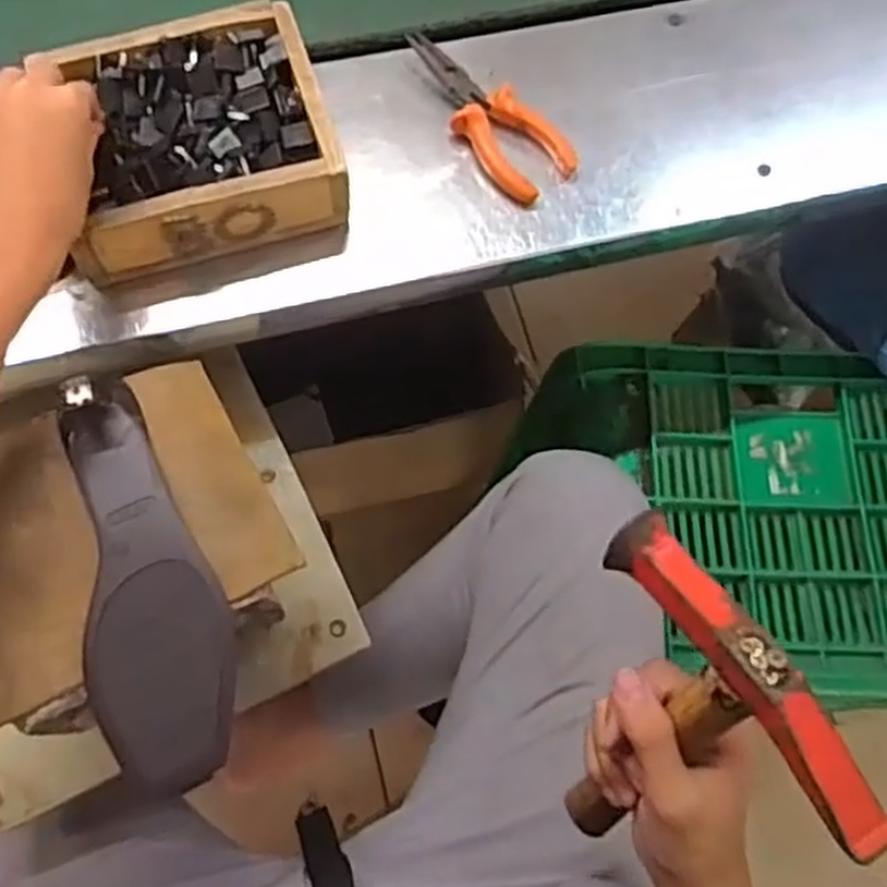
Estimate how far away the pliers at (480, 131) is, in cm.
62.3
